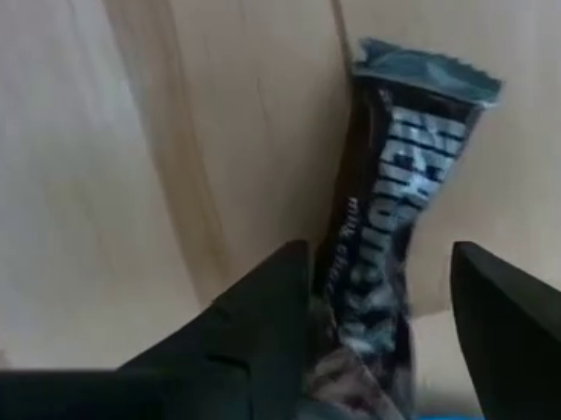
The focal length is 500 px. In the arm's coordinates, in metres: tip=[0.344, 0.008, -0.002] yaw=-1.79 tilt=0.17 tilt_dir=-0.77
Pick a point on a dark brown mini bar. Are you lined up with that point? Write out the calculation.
Dark brown mini bar: pixel (390, 225)
Spot straight below the gripper: (393, 270)
Error right in the picture ≈ -0.003 m
Error up in the picture ≈ 0.013 m
Picture right, in the arm's axes = (cos(yaw), sin(yaw)) = (cos(-1.79), sin(-1.79)) = (-0.217, -0.976)
Picture up, in the arm's axes = (-sin(yaw), cos(yaw)) = (0.976, -0.217)
Move = error right × picture right + error up × picture up = -0.003 × (-0.217, -0.976) + 0.013 × (0.976, -0.217) = (0.013, 0.000) m
Target = tip + move = (0.344, 0.008) + (0.013, 0.000) = (0.357, 0.008) m
Distance to move = √(0.013² + 0.000²) = 0.013 m
Lined up (within 0.02 m)? 0.013 < 0.02, so yes
